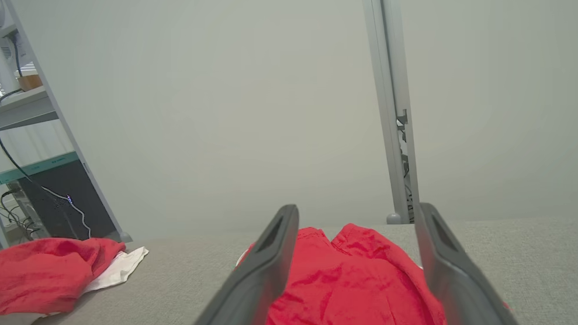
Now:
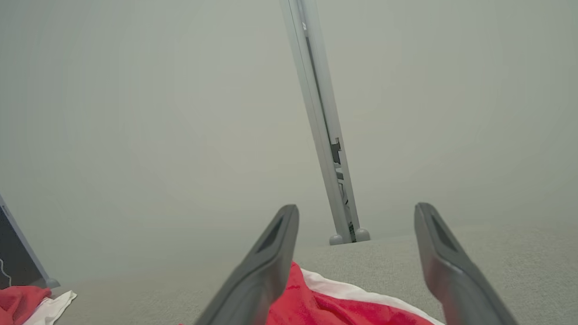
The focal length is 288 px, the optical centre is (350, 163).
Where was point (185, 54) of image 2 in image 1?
[254, 20]
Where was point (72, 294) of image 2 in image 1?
[145, 250]
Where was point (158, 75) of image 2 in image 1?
[227, 42]
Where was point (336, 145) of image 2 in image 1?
[403, 118]
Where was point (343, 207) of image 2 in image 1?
[404, 188]
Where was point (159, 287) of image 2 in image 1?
[226, 251]
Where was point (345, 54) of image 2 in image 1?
[421, 20]
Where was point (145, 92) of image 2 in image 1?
[214, 59]
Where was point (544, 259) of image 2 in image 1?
out of view
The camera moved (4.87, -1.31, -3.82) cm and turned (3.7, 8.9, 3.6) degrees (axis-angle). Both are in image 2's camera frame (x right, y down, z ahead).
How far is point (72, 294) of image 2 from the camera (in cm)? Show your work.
In image 1: (145, 250)
Lens distortion: too large to triangulate
Depth ≈ 48.7 cm
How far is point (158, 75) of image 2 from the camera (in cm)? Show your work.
In image 1: (227, 42)
Lens distortion: small
Without the rotation = (227, 42) rotated by (-3.7, -8.9, -3.6) degrees = (166, 64)
Parallax in y = 64 − 75 = -11 px
Pixels from centre = 64 − 163 = -99 px
Depth = (focal length × move down − pixels from centre × move ahead) / parallax = (288 × (-1.31) − (-99) × (-3.82)) / (-11) = (-377.28 − 378.18) / (-11) = -755.46 / (-11) = 68.7 cm
